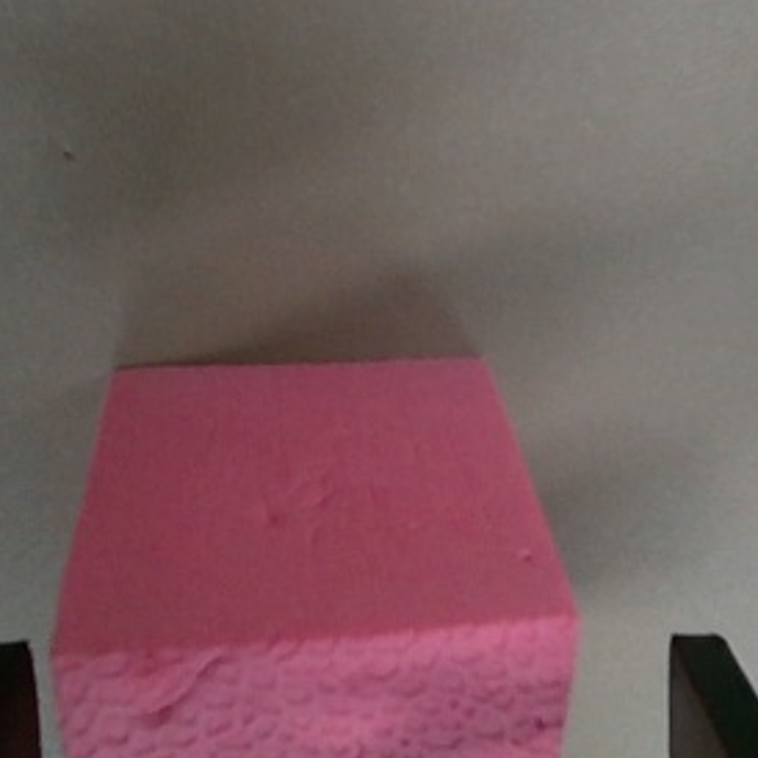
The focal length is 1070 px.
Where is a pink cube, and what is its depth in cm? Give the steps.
Location: (316, 637)
Opposite edges: (56, 643), (574, 643)
Size in the image = 574 − 56 = 518 px
Actual size ≈ 5.5 cm
Distance = focal length × actual size ÷ size in the image = 1070 × 5.5 ÷ 518 = 11.4 cm
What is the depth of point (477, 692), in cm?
11.7
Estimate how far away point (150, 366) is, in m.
0.16
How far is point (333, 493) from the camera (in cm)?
13.5
